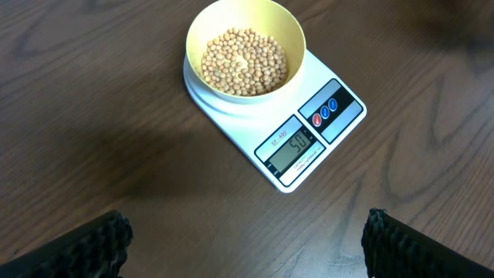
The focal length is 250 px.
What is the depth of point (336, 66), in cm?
34.2
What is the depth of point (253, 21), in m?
0.295
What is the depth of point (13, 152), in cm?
28.7
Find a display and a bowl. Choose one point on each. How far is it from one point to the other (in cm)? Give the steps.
Display: pixel (296, 146), depth ≈ 28.6 cm
Bowl: pixel (261, 15), depth ≈ 28.8 cm
Offset in the image plane ≈ 15.6 cm
Depth offset = 28.8 − 28.6 = 0.2 cm
Distance = √(offset in the image plane² + depth offset²) = √(15.6² + 0.2²) = 15.6 cm
